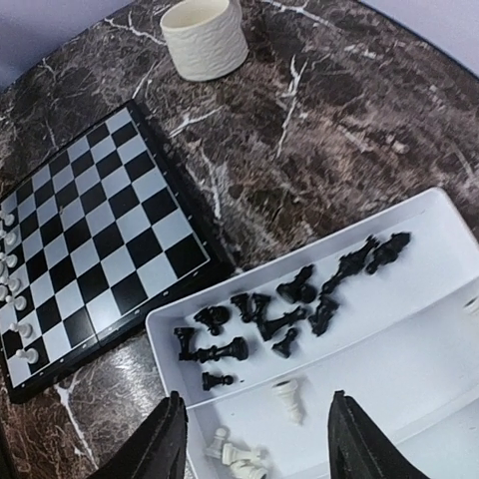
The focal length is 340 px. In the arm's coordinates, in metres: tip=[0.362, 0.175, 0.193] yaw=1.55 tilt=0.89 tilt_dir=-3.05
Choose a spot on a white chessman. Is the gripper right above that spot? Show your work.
White chessman: at (283, 389)
Where the gripper would land: (288, 399)
Error right in the picture: about -0.002 m
Error up in the picture: about 0.008 m
Picture right, in the arm's axes = (cos(yaw), sin(yaw)) = (cos(1.55), sin(1.55)) = (0.021, 1.000)
Picture up, in the arm's axes = (-sin(yaw), cos(yaw)) = (-1.000, 0.021)
Move = error right * picture right + error up * picture up = -0.002 * (0.021, 1.000) + 0.008 * (-1.000, 0.021) = (-0.008, -0.002) m
Target = tip + move = (0.362, 0.175) + (-0.008, -0.002) = (0.354, 0.173) m
Distance to move = sqrt((-0.008)^2 + (-0.002)^2) = 0.008 m
Lined up (within 0.02 m)? 0.008 < 0.02, so yes
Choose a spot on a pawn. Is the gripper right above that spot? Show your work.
Pawn: at (209, 379)
Where the gripper would land: (288, 399)
Error right in the picture: about -0.060 m
Error up in the picture: about 0.016 m
Picture right, in the arm's axes = (cos(yaw), sin(yaw)) = (cos(1.55), sin(1.55)) = (0.021, 1.000)
Picture up, in the arm's axes = (-sin(yaw), cos(yaw)) = (-1.000, 0.021)
Move = error right * picture right + error up * picture up = -0.060 * (0.021, 1.000) + 0.016 * (-1.000, 0.021) = (-0.017, -0.060) m
Target = tip + move = (0.362, 0.175) + (-0.017, -0.060) = (0.345, 0.115) m
Distance to move = sqrt((-0.017)^2 + (-0.060)^2) = 0.062 m
Lined up (within 0.02 m)? 0.062 >= 0.02, so no
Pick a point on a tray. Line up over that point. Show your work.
Tray: at (450, 381)
Where the gripper would land: (288, 399)
Error right in the picture: about 0.130 m
Error up in the picture: about 0.001 m
Picture right, in the arm's axes = (cos(yaw), sin(yaw)) = (cos(1.55), sin(1.55)) = (0.021, 1.000)
Picture up, in the arm's axes = (-sin(yaw), cos(yaw)) = (-1.000, 0.021)
Move = error right * picture right + error up * picture up = 0.130 * (0.021, 1.000) + 0.001 * (-1.000, 0.021) = (0.002, 0.130) m
Target = tip + move = (0.362, 0.175) + (0.002, 0.130) = (0.364, 0.305) m
Distance to move = sqrt(0.002^2 + 0.130^2) = 0.130 m
Lined up already (within 0.02 m)? 0.130 >= 0.02, so no
